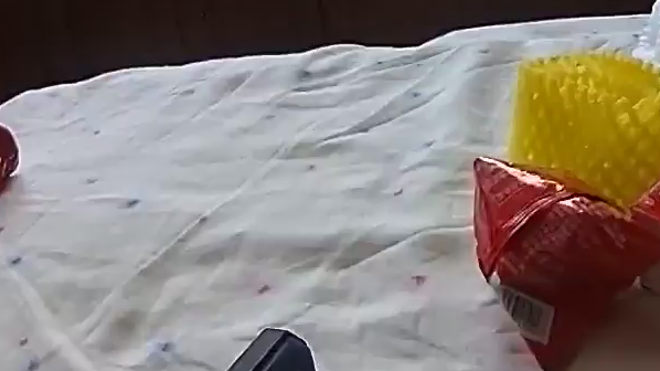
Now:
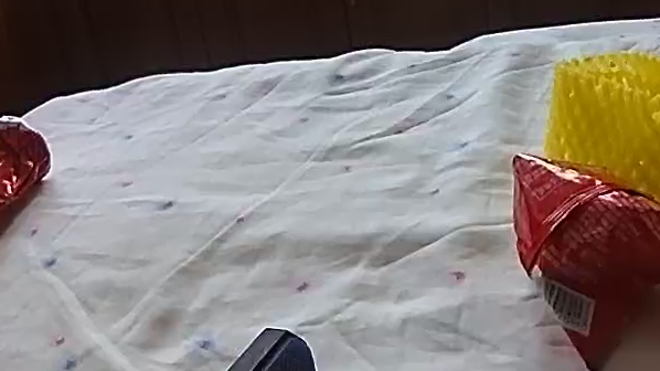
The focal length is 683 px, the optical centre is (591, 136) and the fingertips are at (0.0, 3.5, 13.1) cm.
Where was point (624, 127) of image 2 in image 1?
[588, 130]
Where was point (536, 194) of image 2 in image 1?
[496, 199]
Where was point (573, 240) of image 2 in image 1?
[532, 247]
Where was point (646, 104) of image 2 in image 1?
[611, 106]
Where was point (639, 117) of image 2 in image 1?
[604, 120]
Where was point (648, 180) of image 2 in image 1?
[612, 185]
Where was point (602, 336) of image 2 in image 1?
[561, 344]
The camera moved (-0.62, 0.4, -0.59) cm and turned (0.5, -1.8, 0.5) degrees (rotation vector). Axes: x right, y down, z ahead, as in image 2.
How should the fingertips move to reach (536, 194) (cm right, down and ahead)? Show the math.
In image 1: (496, 199)
Lens distortion: small
Without the rotation = (496, 199) rotated by (-0.5, 1.8, -0.5) degrees = (518, 205)
Disparity in x = 518 − 536 = -18 px
Pixels from centre = 518 − 591 = -73 px
Depth = (focal length × move right − pixels from centre × move ahead) ÷ disparity = (683 × (-0.62) − (-73) × (-0.59)) ÷ (-18) = (-423.46 − 43.07) ÷ (-18) = -466.53 ÷ (-18) = 25.9 cm
Right of the camera = (x − centre x) × depth ÷ focal length = (536 − 591) × 25.9 ÷ 683 = -2.1 cm
Down from the camera = (y − centre y) × depth ÷ focal length = (194 − 136) × 25.9 ÷ 683 = 2.2 cm
Offset = (right, down, depth) − fingertips = (-2.1, 2.2, 25.9) − (0.0, 3.5, 13.1) = (-2.1, -1.3, 12.8) cm
If I closed now, would that point be between the fingertips? no
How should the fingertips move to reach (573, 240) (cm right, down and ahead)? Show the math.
In image 1: (532, 247)
Lens distortion: small
Without the rotation = (532, 247) rotated by (-0.5, 1.8, -0.5) degrees = (554, 253)
Disparity in x = 554 − 573 = -19 px
Pixels from centre = 554 − 591 = -37 px
Depth = (focal length × move right − pixels from centre × move ahead) ÷ disparity = (683 × (-0.62) − (-37) × (-0.59)) ÷ (-19) = (-423.46 − 21.83) ÷ (-19) = -445.29 ÷ (-19) = 23.4 cm
Right of the camera = (x − centre x) × depth ÷ focal length = (573 − 591) × 23.4 ÷ 683 = -0.6 cm
Down from the camera = (y − centre y) × depth ÷ focal length = (240 − 136) × 23.4 ÷ 683 = 3.6 cm
Offset = (right, down, depth) − fingertips = (-0.6, 3.6, 23.4) − (0.0, 3.5, 13.1) = (-0.6, 0.1, 10.3) cm
If I closed now, would that point be between the fingertips? no
